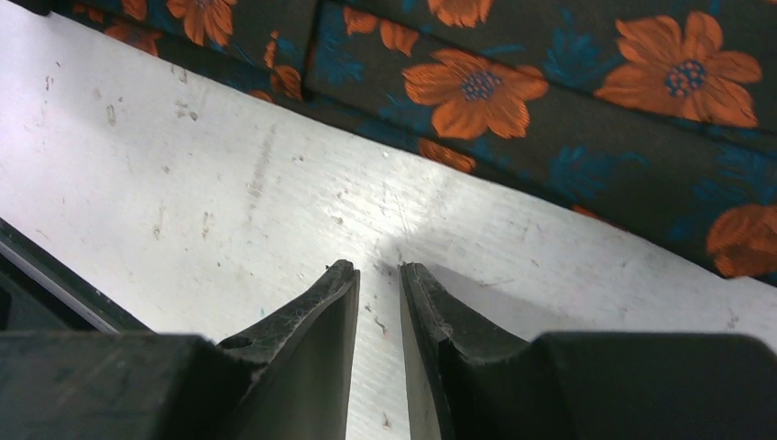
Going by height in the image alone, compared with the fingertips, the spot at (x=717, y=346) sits lower.
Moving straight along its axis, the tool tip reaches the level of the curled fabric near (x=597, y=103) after 2.5 cm.
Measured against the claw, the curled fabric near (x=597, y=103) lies right.
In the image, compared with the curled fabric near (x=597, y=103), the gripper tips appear lower.
